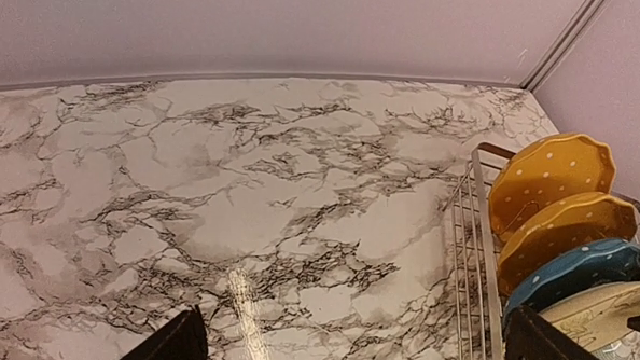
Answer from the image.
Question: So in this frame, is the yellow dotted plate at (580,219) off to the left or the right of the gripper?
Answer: right

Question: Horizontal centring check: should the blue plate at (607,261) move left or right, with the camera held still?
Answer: left

